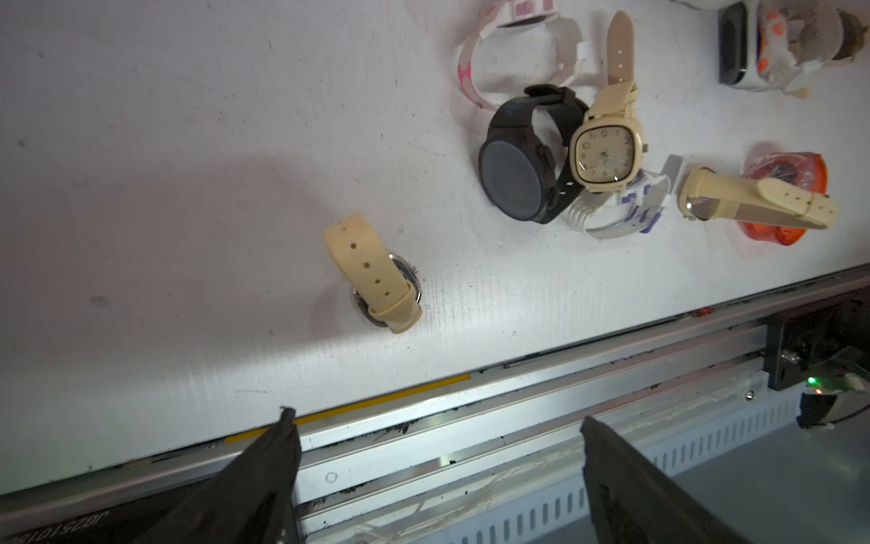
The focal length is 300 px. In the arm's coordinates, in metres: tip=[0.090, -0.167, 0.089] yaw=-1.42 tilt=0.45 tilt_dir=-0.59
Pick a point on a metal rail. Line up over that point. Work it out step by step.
Metal rail: pixel (517, 376)
Where the gripper would land: (391, 340)
Offset right in the picture ≈ 0.085 m
Offset up in the picture ≈ -0.034 m
Picture right, in the arm's axes = (cos(yaw), sin(yaw)) = (cos(-1.42), sin(-1.42)) = (0.150, -0.989)
Picture up, in the arm's axes = (-sin(yaw), cos(yaw)) = (0.989, 0.150)
Move = offset right · picture right + offset up · picture up = 0.085 · (0.150, -0.989) + (-0.034) · (0.989, 0.150) = (-0.021, -0.089) m
Goal = tip + move = (0.090, -0.167) + (-0.021, -0.089) = (0.069, -0.256) m
Length of the move = √((-0.021)² + (-0.089)²) = 0.091 m
Lined up to begin with (within 0.02 m)? 0.091 ≥ 0.02, so no
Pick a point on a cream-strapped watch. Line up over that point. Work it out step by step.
Cream-strapped watch: pixel (372, 277)
Where the gripper would land: (391, 340)
Offset right in the picture ≈ -0.017 m
Offset up in the picture ≈ 0.047 m
Picture right, in the arm's axes = (cos(yaw), sin(yaw)) = (cos(-1.42), sin(-1.42)) = (0.150, -0.989)
Picture up, in the arm's axes = (-sin(yaw), cos(yaw)) = (0.989, 0.150)
Move = offset right · picture right + offset up · picture up = -0.017 · (0.150, -0.989) + 0.047 · (0.989, 0.150) = (0.044, 0.024) m
Goal = tip + move = (0.090, -0.167) + (0.044, 0.024) = (0.134, -0.143) m
Length of the move = √(0.044² + 0.024²) = 0.050 m
Lined up to begin with (within 0.02 m)? 0.050 ≥ 0.02, so no
